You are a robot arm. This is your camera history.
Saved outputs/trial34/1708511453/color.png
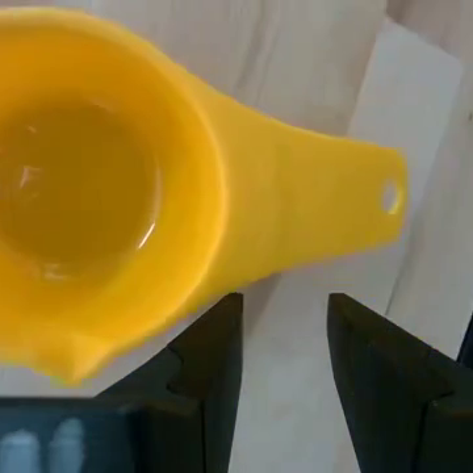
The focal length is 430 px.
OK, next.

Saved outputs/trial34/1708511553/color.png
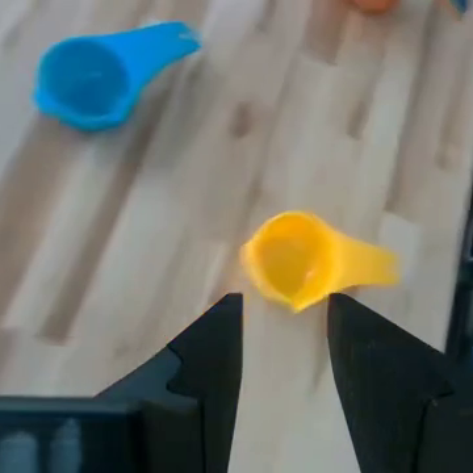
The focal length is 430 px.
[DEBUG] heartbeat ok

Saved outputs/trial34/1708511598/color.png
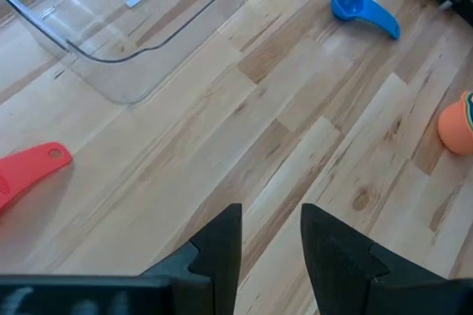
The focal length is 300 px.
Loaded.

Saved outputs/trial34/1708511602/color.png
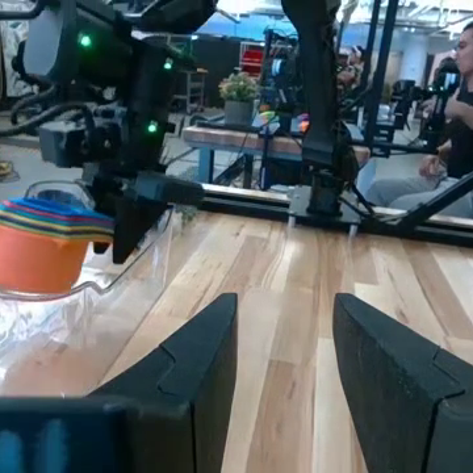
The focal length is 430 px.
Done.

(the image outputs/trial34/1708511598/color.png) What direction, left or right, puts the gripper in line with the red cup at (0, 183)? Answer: Left.
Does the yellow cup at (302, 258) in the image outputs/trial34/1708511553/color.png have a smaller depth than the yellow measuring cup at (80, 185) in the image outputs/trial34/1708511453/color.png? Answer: No.
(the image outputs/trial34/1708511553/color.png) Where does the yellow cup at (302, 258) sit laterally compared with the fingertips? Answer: Right: 32 millimeters.
